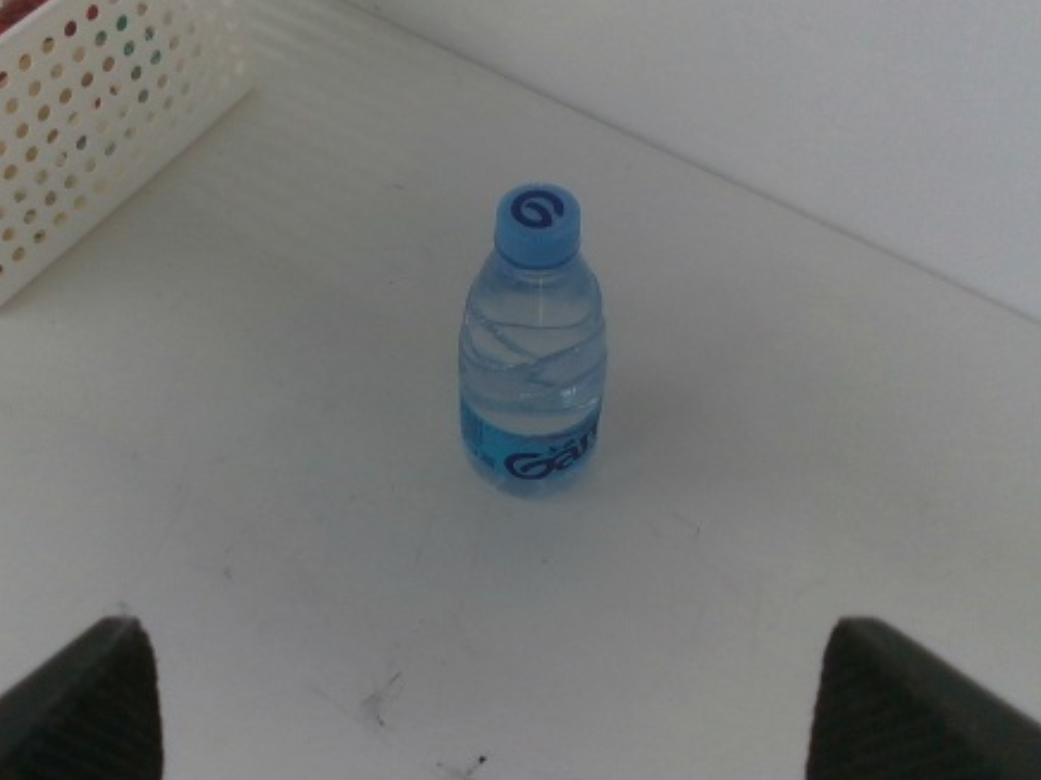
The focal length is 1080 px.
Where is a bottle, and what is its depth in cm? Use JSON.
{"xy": [531, 332], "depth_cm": 42.6}
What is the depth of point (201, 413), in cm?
55.2
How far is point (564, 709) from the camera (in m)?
0.456
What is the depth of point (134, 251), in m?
0.621
